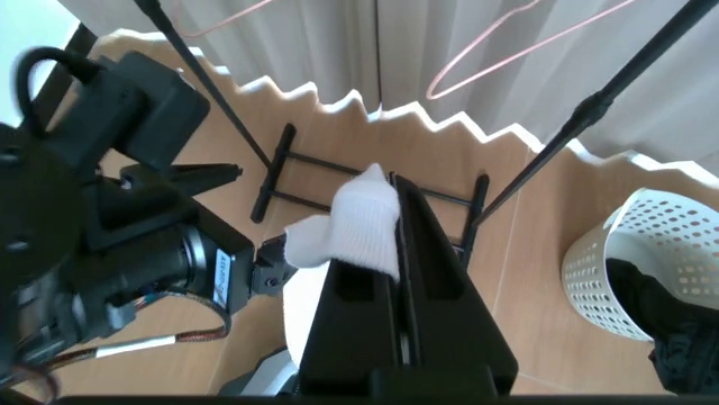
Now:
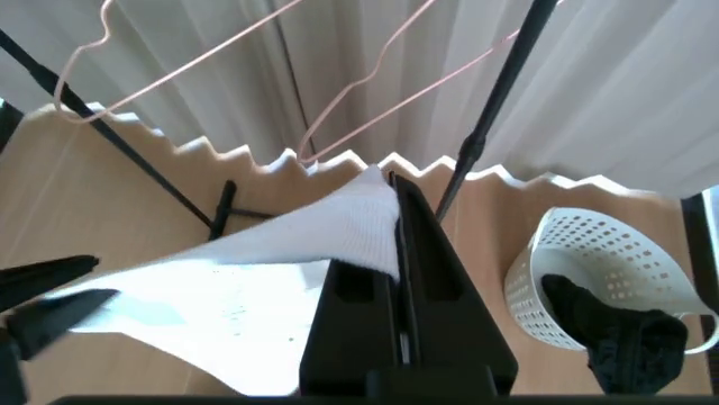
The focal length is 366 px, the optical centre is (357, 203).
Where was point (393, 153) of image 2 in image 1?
[461, 113]
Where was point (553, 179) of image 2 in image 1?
[633, 158]
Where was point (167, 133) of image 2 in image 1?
[232, 70]
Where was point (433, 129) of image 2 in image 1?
[515, 90]
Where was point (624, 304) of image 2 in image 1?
[698, 300]
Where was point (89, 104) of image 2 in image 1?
[159, 32]
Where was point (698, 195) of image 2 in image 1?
out of view
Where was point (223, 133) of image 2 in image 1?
[291, 70]
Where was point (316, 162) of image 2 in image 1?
[379, 109]
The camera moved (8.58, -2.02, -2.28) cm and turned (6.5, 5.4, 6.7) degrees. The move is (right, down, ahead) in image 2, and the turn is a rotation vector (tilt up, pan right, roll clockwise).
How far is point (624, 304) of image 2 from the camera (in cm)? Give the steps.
Match in image 1: (698, 300)
Lens distortion: small
With the camera's turn undone = (698, 300) rotated by (-6.5, -5.4, -6.7) degrees = (658, 299)
Parallax in x = 658 - 624 = 34 px
Pixels from centre = 658 - 357 = 301 px
Depth = (focal length * move right - pixels from centre * move ahead) / parallax = (366 * 8.58 - 301 * (-2.28)) / 34 = (3140.28 - (-686.28)) / 34 = 3826.56 / 34 = 112.5 cm
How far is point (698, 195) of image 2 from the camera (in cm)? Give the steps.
Match in image 1: out of view, so can't triangulate
Depth by eye: about 129.8 cm
